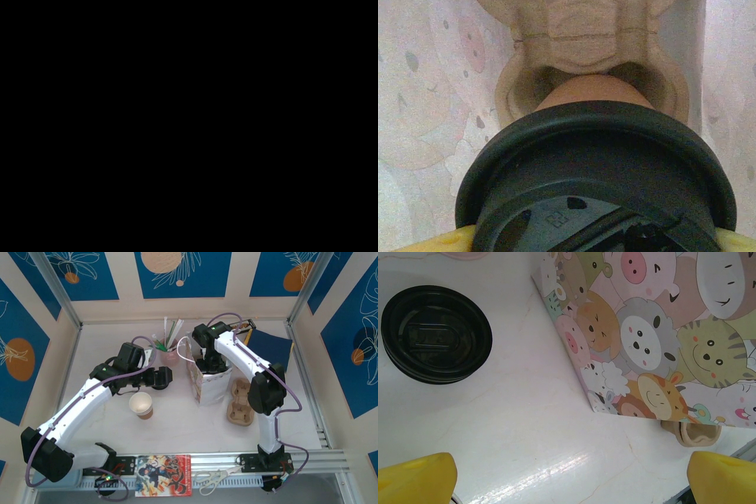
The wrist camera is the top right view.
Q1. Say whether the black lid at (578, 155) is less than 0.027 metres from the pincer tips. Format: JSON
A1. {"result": false}

